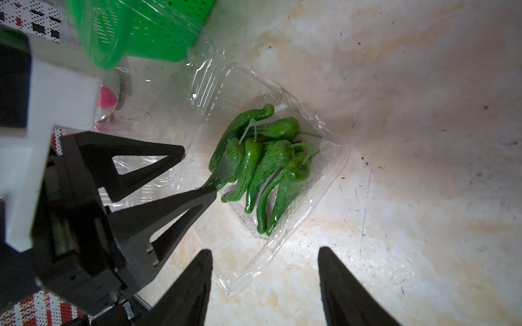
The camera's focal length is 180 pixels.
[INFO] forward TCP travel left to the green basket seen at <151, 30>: 18 centimetres.
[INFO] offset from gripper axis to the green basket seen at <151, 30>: 12 centimetres left, 12 centimetres up.
